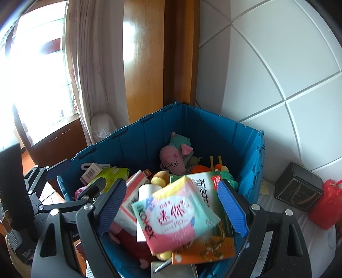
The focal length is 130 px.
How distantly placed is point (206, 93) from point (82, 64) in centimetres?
102.6

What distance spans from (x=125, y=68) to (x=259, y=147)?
77.5 centimetres

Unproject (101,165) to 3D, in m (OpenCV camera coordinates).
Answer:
(-0.199, 0.060, 0.336)

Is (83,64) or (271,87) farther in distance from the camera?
(83,64)

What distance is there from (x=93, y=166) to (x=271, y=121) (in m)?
0.713

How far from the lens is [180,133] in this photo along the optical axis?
0.655 metres

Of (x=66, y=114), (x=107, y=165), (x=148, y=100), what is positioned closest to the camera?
(x=107, y=165)

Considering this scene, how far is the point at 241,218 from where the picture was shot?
60 millimetres

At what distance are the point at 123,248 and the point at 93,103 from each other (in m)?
1.318

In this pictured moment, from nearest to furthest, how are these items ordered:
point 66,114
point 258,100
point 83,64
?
1. point 258,100
2. point 83,64
3. point 66,114

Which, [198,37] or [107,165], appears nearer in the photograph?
[107,165]

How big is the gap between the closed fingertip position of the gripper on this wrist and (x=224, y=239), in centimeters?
11.5

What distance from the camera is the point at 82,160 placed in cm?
29.3

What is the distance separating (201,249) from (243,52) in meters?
0.669

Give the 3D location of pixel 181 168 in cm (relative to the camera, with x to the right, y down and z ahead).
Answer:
(4.2, 10.0, 52.8)

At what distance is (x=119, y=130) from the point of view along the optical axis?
379 mm

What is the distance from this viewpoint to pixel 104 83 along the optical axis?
112.6cm

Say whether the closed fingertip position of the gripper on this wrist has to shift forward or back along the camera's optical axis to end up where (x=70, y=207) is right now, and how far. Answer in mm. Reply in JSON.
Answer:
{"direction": "back", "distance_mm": 33}

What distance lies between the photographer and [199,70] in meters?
0.573

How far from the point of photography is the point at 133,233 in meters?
0.200

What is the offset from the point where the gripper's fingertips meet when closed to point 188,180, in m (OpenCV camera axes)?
(0.020, 0.008, 0.026)

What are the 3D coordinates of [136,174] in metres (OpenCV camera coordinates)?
(-0.073, 0.066, 0.272)

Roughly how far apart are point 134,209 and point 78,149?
1459 mm

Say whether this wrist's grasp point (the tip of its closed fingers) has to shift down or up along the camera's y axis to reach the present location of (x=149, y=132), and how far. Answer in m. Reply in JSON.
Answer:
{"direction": "up", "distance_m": 0.083}

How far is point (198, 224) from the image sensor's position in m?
0.120

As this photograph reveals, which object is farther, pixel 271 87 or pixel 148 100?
pixel 148 100

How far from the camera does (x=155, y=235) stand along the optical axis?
0.393ft
